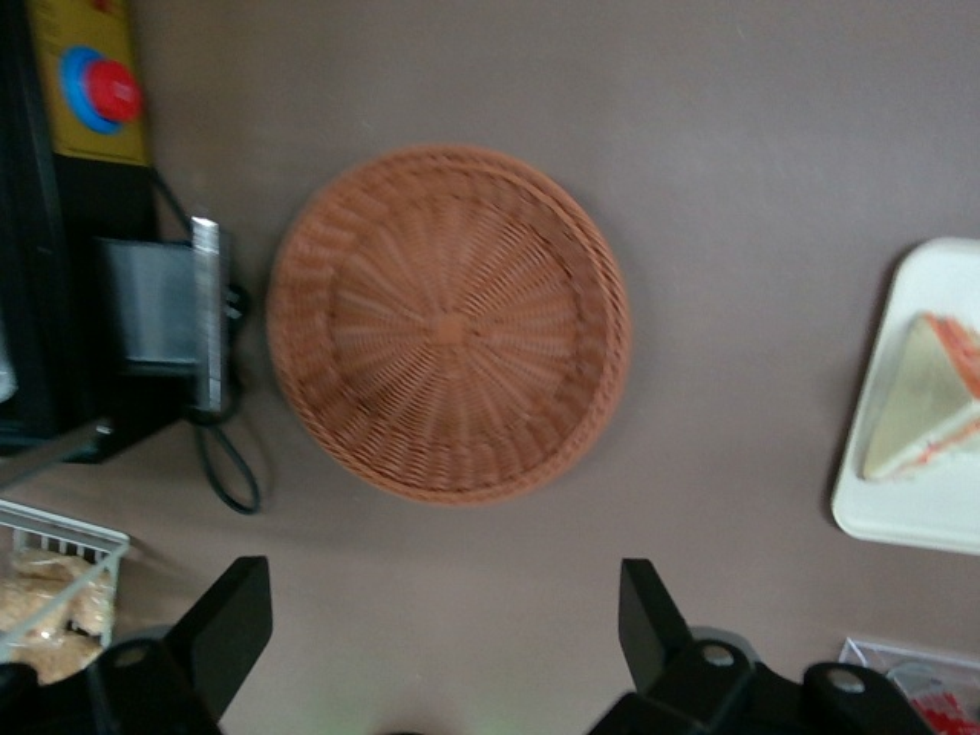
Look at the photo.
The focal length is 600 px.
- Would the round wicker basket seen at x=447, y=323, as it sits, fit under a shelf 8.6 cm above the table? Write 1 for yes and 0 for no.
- 1
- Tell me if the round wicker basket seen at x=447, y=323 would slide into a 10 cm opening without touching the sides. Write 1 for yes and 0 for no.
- 0
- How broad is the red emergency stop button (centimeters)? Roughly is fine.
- 4 cm
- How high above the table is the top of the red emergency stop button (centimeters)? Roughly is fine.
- 8 cm
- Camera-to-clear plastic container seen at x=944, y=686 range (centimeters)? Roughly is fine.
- 58 cm
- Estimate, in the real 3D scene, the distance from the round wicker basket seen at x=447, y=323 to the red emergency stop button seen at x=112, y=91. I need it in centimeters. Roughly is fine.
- 30 cm
